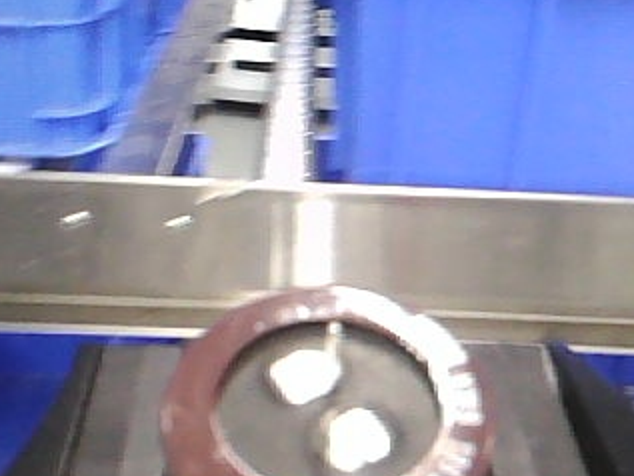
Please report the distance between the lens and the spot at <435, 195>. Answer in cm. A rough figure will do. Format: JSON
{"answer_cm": 53}
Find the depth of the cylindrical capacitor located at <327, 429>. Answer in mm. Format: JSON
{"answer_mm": 88}
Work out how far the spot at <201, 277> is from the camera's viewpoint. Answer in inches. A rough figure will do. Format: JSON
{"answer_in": 23}
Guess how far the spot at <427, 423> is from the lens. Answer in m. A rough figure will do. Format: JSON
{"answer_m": 0.09}
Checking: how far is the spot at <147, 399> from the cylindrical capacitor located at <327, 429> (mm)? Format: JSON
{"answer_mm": 21}
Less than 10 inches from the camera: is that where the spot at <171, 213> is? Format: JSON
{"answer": false}
